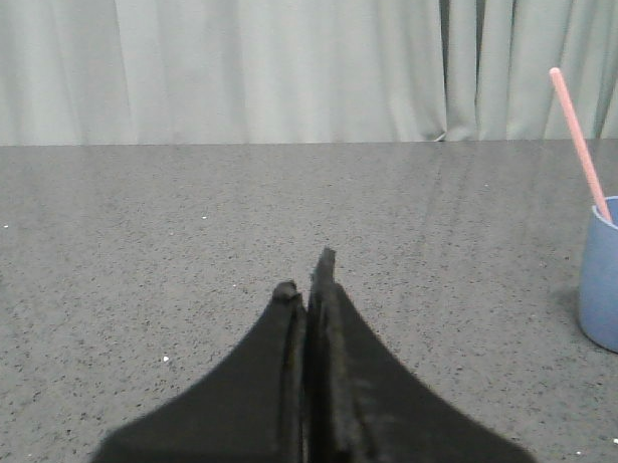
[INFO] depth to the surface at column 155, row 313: 16.7 in.
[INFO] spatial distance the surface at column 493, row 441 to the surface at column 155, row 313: 15.6 in.
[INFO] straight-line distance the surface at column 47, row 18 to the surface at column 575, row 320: 30.8 in.
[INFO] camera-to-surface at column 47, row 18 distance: 28.4 in.
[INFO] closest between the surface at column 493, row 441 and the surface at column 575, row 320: The surface at column 493, row 441.
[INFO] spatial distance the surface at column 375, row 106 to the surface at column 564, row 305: 19.0 in.
